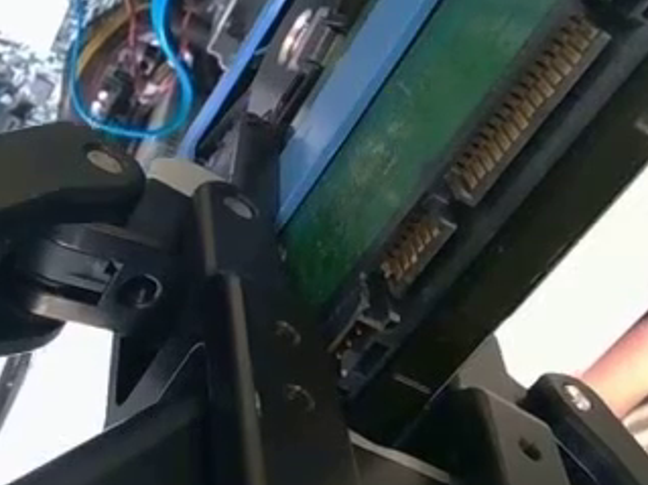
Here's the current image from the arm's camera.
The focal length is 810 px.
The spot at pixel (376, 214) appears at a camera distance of 11.0 cm.
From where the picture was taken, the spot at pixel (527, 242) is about 10.0 cm away.
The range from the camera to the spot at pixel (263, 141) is 14.8 cm.
